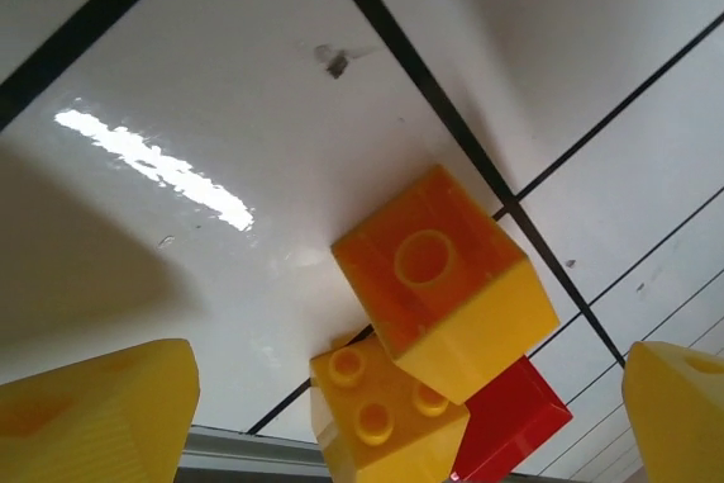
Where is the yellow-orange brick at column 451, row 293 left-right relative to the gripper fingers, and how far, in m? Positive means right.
0.008

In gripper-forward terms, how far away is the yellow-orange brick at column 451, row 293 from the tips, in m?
0.009

